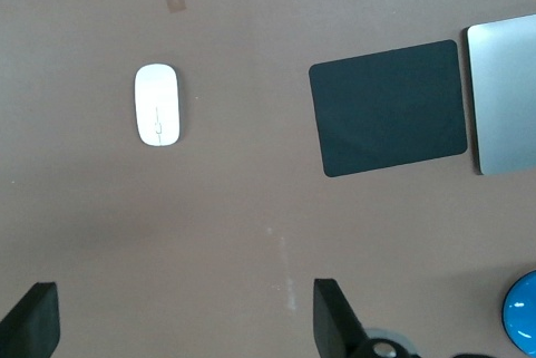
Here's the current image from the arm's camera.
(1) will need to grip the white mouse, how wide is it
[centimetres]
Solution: about 5.8 cm
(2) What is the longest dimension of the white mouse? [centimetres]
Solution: about 11.2 cm
